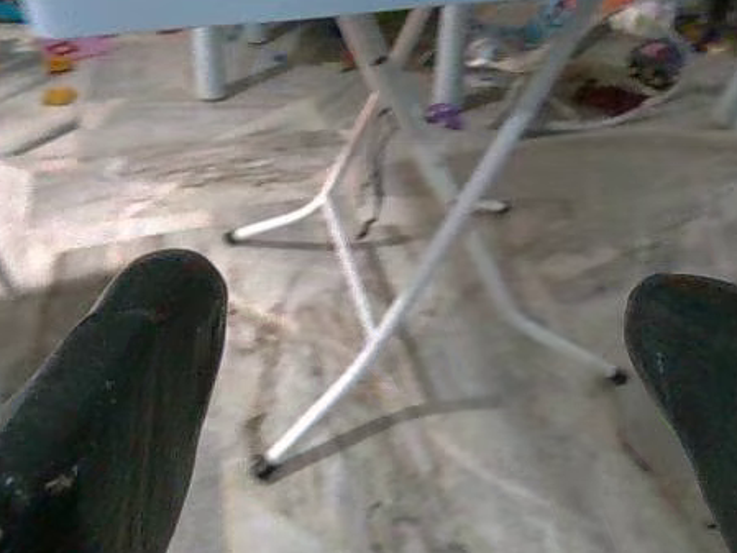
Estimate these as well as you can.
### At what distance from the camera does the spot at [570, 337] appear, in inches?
44.1 inches.

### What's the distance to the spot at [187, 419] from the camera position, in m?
0.084 metres.

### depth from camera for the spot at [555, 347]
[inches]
40.0 inches.

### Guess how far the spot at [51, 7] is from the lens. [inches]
15.8 inches.

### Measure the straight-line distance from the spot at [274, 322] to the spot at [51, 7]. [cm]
79.9 centimetres.

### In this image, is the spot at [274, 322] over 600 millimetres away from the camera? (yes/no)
Yes.

